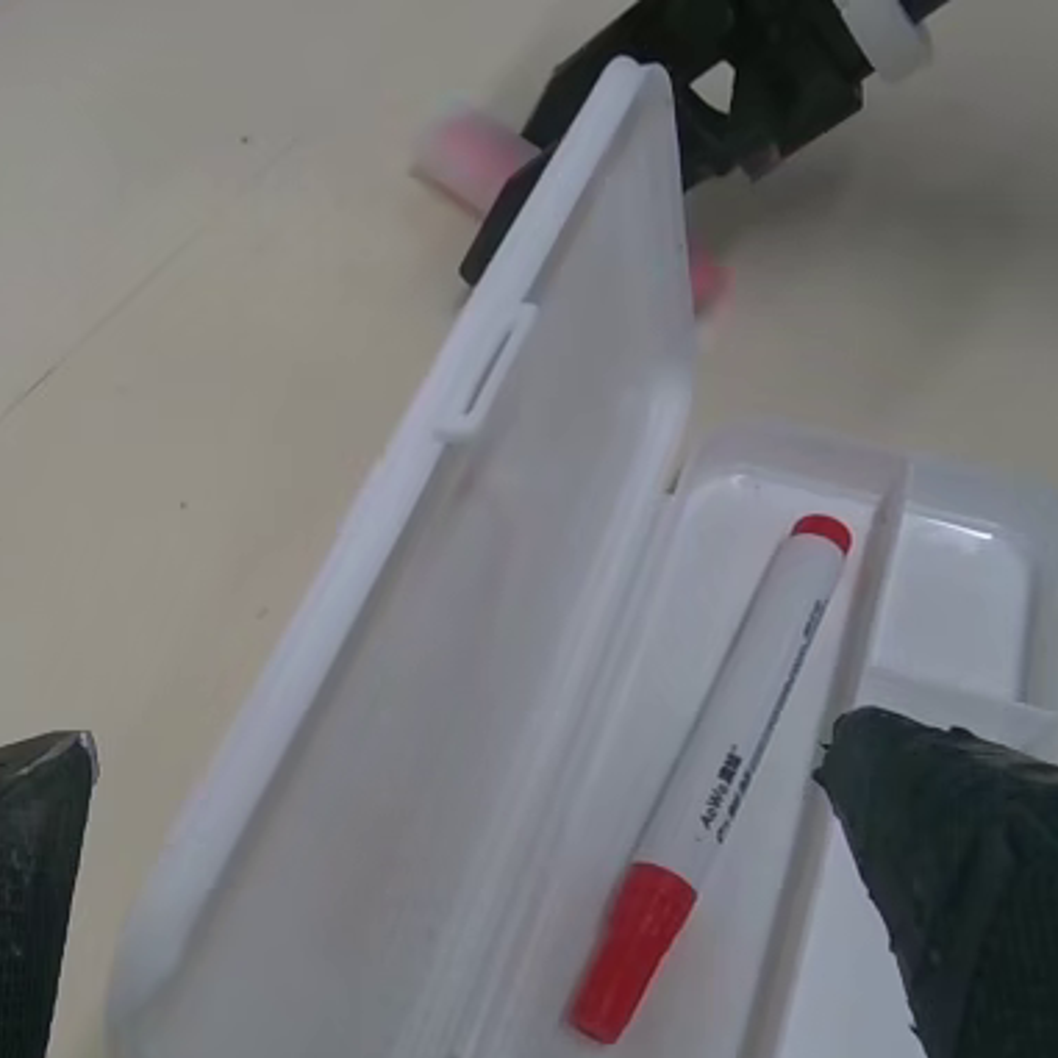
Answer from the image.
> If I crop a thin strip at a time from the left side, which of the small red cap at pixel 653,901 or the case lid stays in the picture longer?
the small red cap
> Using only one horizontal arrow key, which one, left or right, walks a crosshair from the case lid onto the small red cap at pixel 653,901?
right
